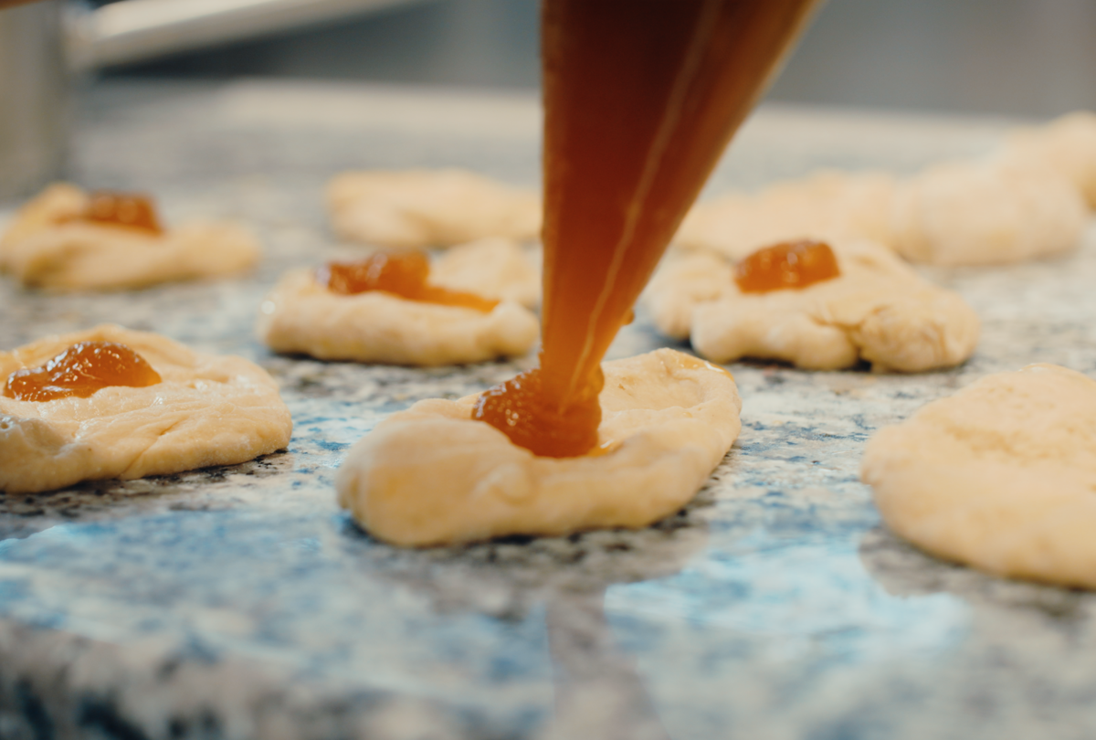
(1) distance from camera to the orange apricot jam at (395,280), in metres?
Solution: About 0.39 m from the camera.
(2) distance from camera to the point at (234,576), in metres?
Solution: About 0.26 m from the camera.
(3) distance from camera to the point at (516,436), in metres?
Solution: About 0.28 m from the camera.
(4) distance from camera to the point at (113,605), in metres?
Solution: About 0.25 m from the camera.
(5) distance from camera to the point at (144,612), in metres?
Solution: About 0.25 m from the camera.
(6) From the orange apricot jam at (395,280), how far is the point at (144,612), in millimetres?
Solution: I'd say 160 mm.
